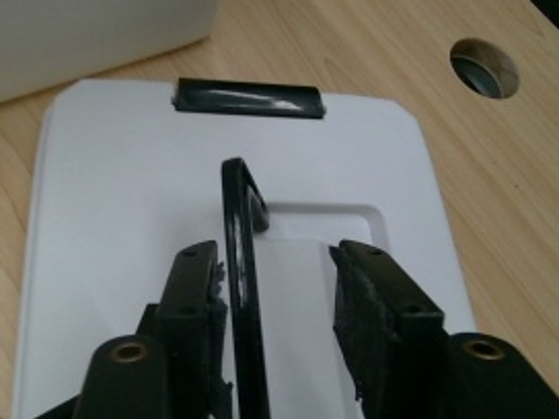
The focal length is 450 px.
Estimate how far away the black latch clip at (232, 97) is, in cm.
20.3
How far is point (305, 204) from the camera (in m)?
0.188
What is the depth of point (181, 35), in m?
0.225
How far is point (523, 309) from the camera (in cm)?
22.1
